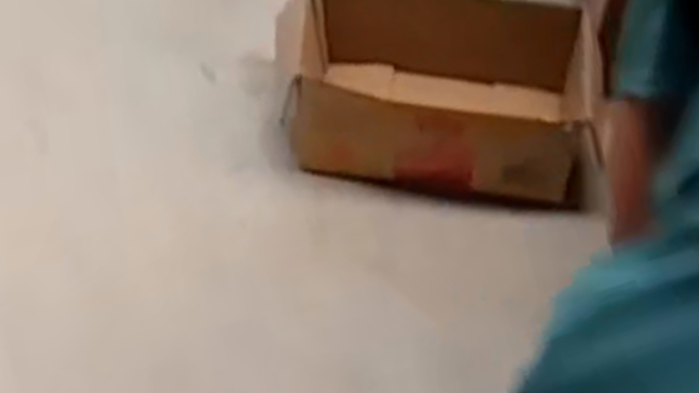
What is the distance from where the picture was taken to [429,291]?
5.180 feet

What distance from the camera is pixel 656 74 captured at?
31.40 inches

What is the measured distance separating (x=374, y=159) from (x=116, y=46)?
0.481 m

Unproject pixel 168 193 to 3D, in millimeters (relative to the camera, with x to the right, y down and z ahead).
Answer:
(-262, -6, 1684)

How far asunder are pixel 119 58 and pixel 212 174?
27.7 centimetres

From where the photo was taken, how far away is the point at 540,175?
61.51 inches

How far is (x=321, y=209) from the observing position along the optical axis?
5.539 ft

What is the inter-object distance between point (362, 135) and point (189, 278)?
315mm

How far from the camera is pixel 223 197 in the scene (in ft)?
5.523

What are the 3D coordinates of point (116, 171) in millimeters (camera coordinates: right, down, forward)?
(-342, -39, 1711)

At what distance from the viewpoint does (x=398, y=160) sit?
65.28 inches

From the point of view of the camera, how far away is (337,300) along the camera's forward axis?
158.7cm

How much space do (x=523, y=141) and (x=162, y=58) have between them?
2.050 feet

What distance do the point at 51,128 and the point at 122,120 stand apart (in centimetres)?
10.6

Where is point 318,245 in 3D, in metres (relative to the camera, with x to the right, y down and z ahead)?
(-0.044, 0.069, 1.655)

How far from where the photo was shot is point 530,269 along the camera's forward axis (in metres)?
1.542

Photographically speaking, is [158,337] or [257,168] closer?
[158,337]

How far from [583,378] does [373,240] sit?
1.131 m

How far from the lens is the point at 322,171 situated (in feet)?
5.611
